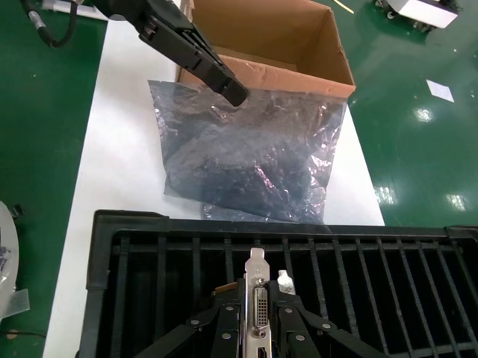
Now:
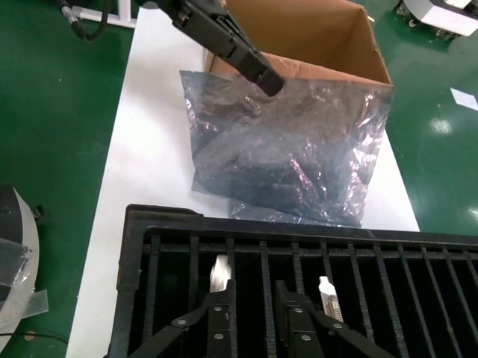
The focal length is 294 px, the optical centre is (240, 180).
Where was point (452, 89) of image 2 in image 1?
[428, 81]
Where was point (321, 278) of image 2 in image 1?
[280, 272]
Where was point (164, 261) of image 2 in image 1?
[136, 260]
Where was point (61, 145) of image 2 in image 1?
[38, 143]
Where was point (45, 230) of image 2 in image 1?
[25, 229]
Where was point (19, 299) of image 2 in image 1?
[0, 299]
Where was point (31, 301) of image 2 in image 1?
[12, 301]
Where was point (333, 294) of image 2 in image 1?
[290, 286]
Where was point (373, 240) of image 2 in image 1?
[331, 235]
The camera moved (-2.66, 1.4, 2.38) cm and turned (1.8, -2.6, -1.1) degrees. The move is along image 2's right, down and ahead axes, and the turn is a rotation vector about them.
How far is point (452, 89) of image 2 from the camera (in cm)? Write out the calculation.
Same point in image 1: (428, 81)
Lens distortion: small
Without the rotation = (428, 81) rotated by (-1.8, 2.6, 1.1) degrees = (447, 92)
Parallax in x = 447 − 452 = -5 px, too small to triangulate
Estimated depth ≈ 236.6 cm
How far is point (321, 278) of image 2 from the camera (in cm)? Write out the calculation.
Same point in image 1: (280, 272)
Lens distortion: small
Without the rotation = (280, 272) rotated by (-1.8, 2.6, 1.1) degrees = (292, 284)
Parallax in x = 292 − 321 = -29 px
Pixels from centre = 292 − 240 = 52 px
Depth = (focal length × move right − pixels from centre × move ahead) / parallax = (294 × (-2.66) − 52 × 2.38) / (-29) = (-782.04 − 123.76) / (-29) = -905.8 / (-29) = 31.2 cm
